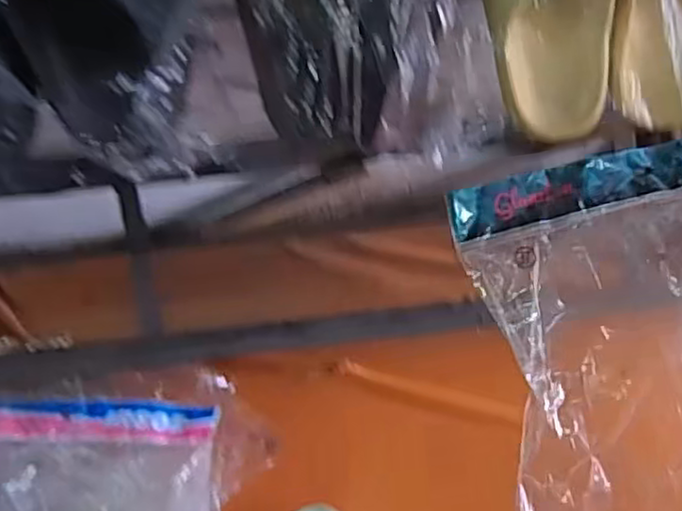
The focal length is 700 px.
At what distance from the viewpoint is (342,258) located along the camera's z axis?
0.924 m

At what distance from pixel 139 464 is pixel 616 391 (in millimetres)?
510

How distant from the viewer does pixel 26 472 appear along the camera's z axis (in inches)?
29.82

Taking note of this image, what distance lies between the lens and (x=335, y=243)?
3.105ft

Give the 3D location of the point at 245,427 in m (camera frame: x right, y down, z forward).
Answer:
(-0.086, 0.175, 0.781)

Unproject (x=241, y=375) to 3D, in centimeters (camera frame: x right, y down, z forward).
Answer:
(-9.5, 12.8, 82.4)

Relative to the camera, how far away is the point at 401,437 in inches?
30.02

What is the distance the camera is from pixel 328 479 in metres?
0.745

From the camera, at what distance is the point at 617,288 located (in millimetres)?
414

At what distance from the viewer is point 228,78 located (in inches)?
21.01

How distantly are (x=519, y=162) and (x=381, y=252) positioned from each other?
0.236 m

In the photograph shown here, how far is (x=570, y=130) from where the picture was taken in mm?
486

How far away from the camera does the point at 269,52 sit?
0.502m

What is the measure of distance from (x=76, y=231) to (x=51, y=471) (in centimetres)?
43.5

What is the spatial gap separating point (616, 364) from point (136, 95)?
0.357 m

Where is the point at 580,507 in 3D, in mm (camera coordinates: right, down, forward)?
(148, 156, 414)

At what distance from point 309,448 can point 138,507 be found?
0.515ft
